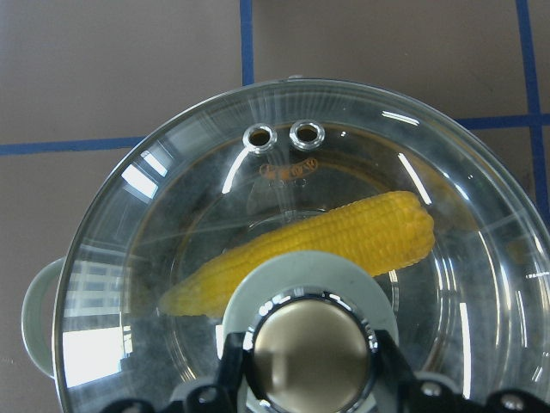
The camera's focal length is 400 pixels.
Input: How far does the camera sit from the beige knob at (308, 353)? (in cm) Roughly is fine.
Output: 14 cm
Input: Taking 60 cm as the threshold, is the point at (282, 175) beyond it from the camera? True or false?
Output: false
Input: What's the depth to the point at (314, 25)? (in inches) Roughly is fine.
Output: 14 in
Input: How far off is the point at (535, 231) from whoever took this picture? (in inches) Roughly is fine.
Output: 8 in
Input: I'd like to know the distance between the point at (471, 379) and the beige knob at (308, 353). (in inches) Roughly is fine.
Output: 5 in
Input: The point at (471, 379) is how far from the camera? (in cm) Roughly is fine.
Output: 21 cm
